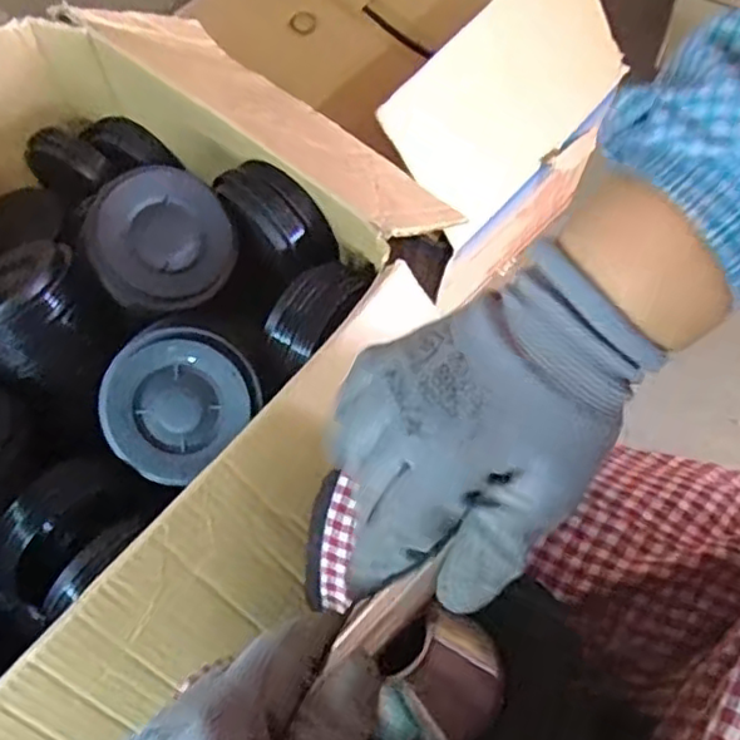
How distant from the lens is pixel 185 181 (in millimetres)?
651

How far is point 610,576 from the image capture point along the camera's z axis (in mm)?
384

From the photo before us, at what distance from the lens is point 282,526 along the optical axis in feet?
1.901

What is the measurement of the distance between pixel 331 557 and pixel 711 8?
133.7 centimetres

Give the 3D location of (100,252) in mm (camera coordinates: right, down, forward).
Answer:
(-217, -95, 612)

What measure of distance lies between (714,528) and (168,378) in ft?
1.283

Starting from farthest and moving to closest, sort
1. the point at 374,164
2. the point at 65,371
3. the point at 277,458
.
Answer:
the point at 374,164 → the point at 65,371 → the point at 277,458

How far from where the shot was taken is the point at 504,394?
0.859ft

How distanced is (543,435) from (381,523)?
2.64 inches

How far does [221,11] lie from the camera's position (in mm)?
1200

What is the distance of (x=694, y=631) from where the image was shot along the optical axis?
0.381 m

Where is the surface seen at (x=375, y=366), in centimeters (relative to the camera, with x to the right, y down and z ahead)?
(0.2, -0.1, 31.0)

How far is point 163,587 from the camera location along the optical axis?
533 millimetres

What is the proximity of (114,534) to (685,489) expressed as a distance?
404 millimetres

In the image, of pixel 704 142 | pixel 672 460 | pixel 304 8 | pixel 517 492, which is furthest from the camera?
pixel 304 8

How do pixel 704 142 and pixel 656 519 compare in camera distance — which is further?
pixel 656 519

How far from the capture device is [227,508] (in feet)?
1.804

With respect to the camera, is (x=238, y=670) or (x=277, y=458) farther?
(x=277, y=458)

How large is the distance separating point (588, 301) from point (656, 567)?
0.599 feet

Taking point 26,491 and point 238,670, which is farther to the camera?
point 26,491

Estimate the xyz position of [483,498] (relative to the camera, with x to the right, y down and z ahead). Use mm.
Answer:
(41, 46, 274)

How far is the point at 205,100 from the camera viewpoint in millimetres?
684

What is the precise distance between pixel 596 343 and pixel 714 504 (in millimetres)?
208
